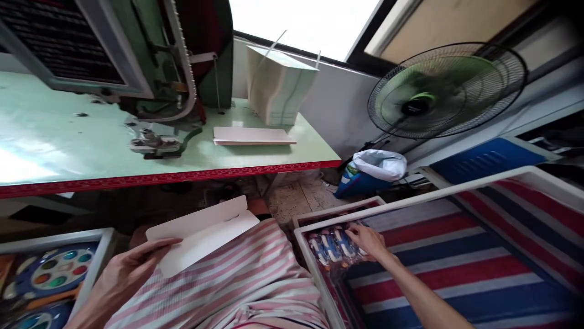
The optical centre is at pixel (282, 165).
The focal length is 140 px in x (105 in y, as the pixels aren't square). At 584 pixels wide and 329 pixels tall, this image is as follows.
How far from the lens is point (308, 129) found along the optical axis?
60.4 cm

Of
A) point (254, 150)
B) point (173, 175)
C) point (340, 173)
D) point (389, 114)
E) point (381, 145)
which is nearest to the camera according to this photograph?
point (173, 175)

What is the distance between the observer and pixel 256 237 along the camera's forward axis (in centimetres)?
46.9

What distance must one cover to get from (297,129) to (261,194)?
2.340 ft

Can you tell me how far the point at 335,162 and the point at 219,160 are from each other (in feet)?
1.25

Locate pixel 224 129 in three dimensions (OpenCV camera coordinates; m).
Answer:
(-0.184, -0.149, 0.453)

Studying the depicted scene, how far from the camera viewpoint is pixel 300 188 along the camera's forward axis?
130.0 centimetres

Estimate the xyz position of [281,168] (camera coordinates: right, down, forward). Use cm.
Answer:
(-0.5, 1.3, 42.6)

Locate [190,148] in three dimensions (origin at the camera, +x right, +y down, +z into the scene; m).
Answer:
(-0.243, -0.058, 0.375)

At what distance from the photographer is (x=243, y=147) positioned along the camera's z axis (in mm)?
431

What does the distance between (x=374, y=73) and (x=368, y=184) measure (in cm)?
103.7

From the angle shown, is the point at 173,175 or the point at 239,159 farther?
the point at 239,159

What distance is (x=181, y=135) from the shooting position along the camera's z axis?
0.37m

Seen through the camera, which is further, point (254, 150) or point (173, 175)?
point (254, 150)

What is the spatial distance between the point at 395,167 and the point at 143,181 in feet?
4.34

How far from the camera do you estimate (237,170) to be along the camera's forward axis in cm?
37.5

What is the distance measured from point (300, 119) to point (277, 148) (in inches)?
11.72

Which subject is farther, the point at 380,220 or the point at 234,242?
the point at 380,220

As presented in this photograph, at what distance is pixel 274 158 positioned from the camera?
431 mm

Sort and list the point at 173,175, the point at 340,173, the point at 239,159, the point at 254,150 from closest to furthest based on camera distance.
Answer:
1. the point at 173,175
2. the point at 239,159
3. the point at 254,150
4. the point at 340,173

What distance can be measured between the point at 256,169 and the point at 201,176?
136 mm

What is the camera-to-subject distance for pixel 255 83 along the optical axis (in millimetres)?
494

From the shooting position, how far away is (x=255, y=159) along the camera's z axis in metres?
0.41
